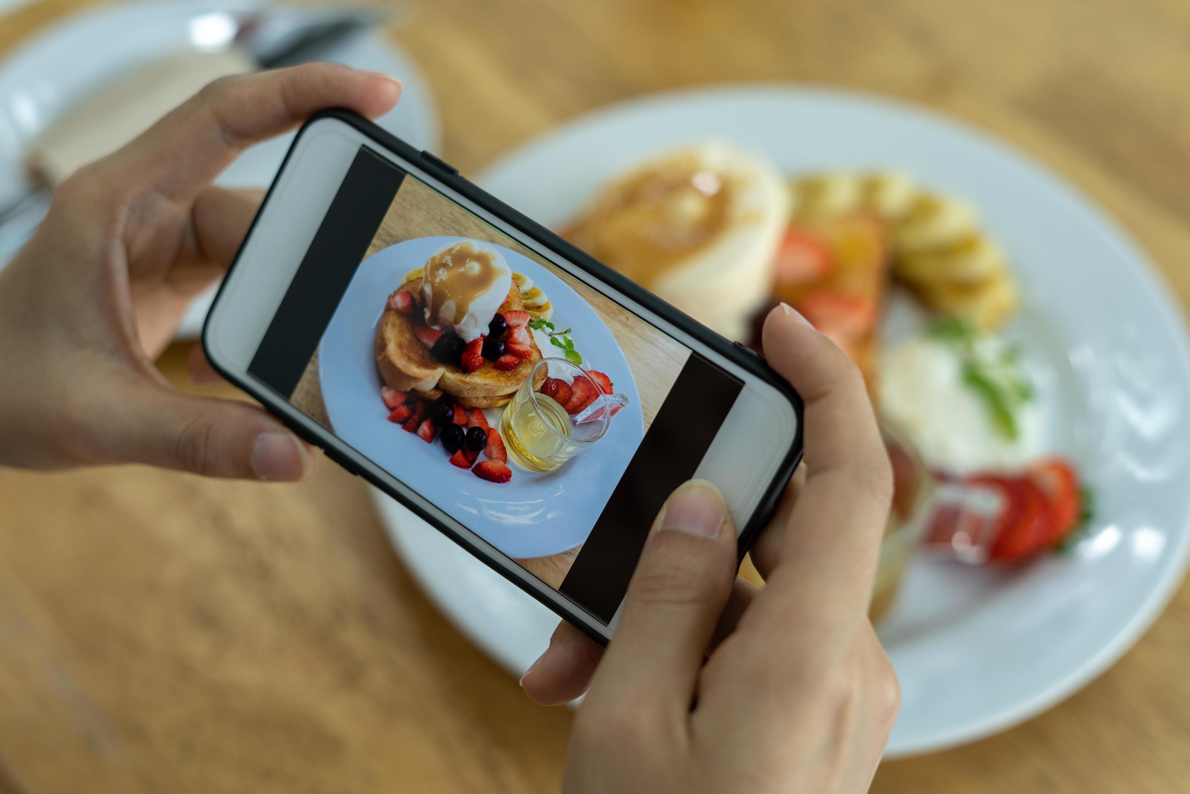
Give me the direct distance from the banana slice @ <953, 261> to the black phone case @ <588, 265>.
9.2 in
What's the range from the camera to the black phone case?
9.6 in
Give me the depth of the smartphone.
9.8 in
Compare the depth of the banana slice @ <953, 261> and point <241, 643>; which is closer to the camera?
point <241, 643>
Estimate depth: point <203, 151>.
11.2 in
Report the point-to-point distance between the smartphone @ <488, 368> and point <312, 157>.
2.7 in
